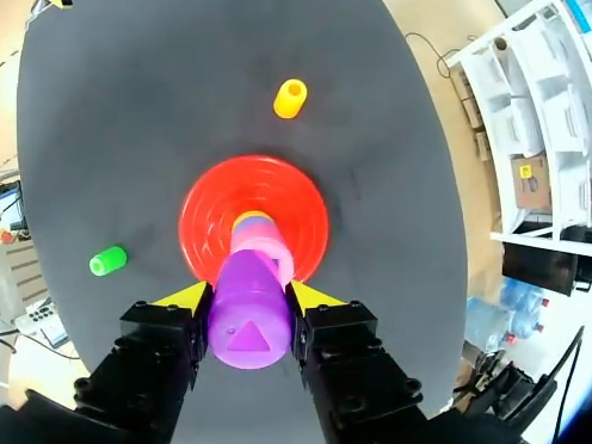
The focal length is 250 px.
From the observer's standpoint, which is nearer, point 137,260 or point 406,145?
point 137,260

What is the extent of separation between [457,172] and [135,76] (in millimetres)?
1423

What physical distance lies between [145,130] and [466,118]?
155.1cm

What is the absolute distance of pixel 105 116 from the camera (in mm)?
243

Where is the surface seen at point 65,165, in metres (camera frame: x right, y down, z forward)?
(-0.322, -0.071, 0.237)

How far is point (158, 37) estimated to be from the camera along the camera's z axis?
0.242m

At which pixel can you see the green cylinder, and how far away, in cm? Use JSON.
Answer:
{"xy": [108, 261], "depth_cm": 22.6}

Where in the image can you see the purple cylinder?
[246,315]

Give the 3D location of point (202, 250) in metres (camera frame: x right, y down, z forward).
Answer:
(-0.100, 0.032, 0.260)

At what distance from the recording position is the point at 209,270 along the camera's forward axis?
26.4cm

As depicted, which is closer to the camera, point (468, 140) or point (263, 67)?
point (263, 67)

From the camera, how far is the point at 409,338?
34.5 cm

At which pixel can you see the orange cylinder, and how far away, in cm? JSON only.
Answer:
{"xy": [290, 97], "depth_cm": 23.3}

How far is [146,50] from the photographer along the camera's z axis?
24.1 cm

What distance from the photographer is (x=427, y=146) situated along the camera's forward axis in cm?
31.8

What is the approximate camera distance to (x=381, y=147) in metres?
0.306

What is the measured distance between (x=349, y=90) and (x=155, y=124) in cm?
25.2

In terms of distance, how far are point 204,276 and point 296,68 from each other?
277 mm

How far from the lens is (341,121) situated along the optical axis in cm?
29.5
